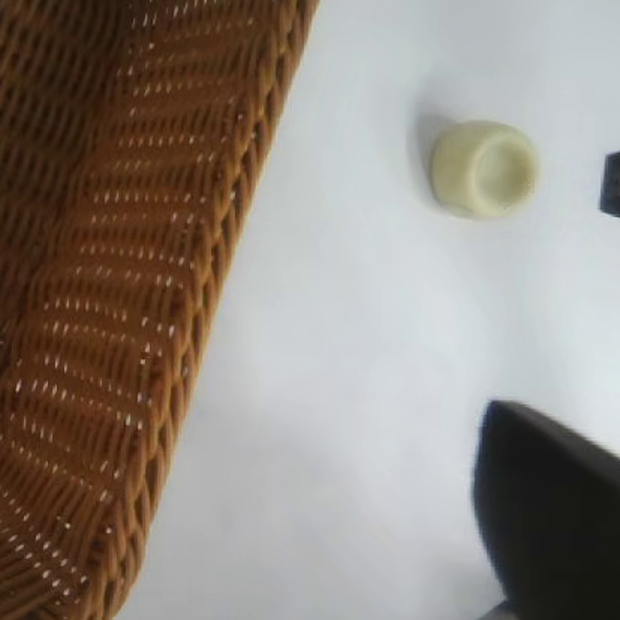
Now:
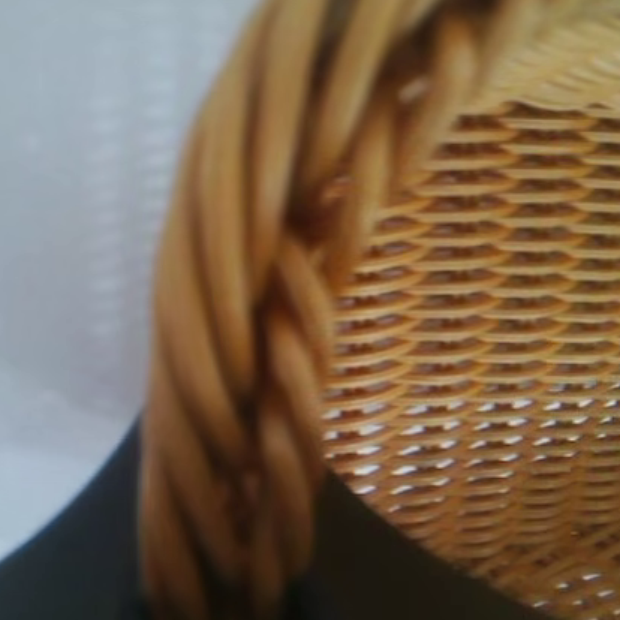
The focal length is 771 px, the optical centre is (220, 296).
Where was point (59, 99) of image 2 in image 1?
out of view
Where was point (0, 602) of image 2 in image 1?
on the gripper
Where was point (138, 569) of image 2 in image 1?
on the gripper
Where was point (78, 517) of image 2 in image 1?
on the gripper
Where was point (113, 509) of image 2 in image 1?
on the gripper
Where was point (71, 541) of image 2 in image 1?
on the gripper
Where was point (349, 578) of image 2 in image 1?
on the gripper
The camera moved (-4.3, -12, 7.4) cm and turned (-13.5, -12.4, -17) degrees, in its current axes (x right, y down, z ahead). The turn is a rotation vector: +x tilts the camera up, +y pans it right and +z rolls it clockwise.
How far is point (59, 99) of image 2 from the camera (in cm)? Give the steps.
Same point in image 1: out of view, so can't triangulate
Depth ≈ 17.3 cm
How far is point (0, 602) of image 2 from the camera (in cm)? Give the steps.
Same point in image 1: it moves with the camera, so can't triangulate
Depth ≈ 6.5 cm
